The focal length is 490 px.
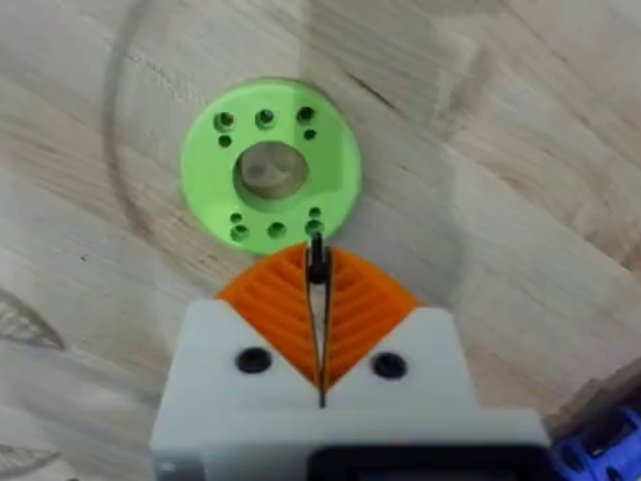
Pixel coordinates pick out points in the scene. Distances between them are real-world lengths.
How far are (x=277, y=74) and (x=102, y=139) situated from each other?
95mm

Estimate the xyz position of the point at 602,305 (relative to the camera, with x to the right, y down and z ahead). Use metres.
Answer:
(0.175, 0.040, 0.308)

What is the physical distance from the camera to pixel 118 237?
0.882ft

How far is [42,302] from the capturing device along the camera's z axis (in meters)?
0.286

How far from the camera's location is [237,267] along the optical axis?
282mm

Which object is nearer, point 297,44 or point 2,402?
point 297,44

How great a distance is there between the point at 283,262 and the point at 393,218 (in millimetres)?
108

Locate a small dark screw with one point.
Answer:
(315, 261)

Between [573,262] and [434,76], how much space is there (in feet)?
0.468

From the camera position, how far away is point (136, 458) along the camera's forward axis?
350 mm

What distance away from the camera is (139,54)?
0.743ft

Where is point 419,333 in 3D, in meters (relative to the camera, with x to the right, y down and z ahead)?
(0.031, 0.029, 0.153)

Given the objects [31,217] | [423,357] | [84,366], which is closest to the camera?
[423,357]

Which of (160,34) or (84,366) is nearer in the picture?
(160,34)

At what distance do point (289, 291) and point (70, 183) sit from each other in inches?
6.01

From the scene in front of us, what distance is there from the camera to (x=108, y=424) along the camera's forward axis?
333 mm

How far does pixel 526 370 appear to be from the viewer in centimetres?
32.9

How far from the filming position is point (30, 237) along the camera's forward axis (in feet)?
0.873
